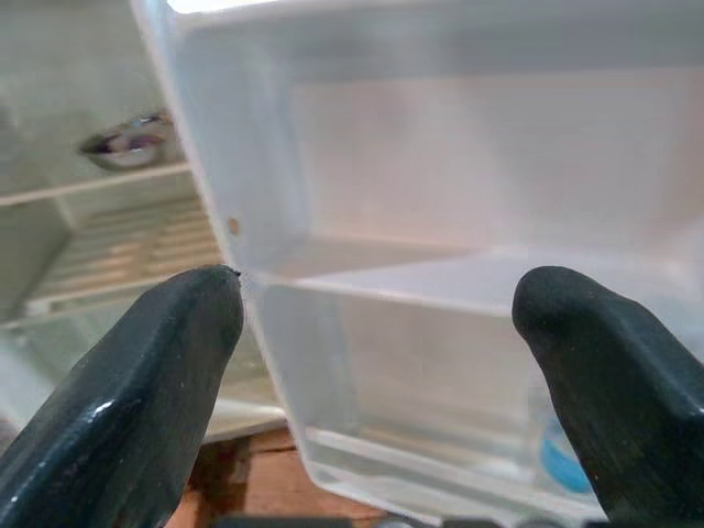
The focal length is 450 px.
* **point (557, 314) to point (298, 400) dist (cm):** 44.3
* **straight-line distance point (484, 273) to point (362, 384) (cm):** 25.0
* **depth of point (362, 384) (cm):** 54.0
* **more distant of point (517, 325) / point (298, 400):** point (298, 400)
* **point (272, 87) vs point (557, 314) depth delta (cm):** 25.3
* **estimated depth of point (228, 91) (cm):** 31.6
* **point (484, 273) depth (cm):** 35.5
* **distance point (228, 91) to point (517, 325) (cm):** 28.3
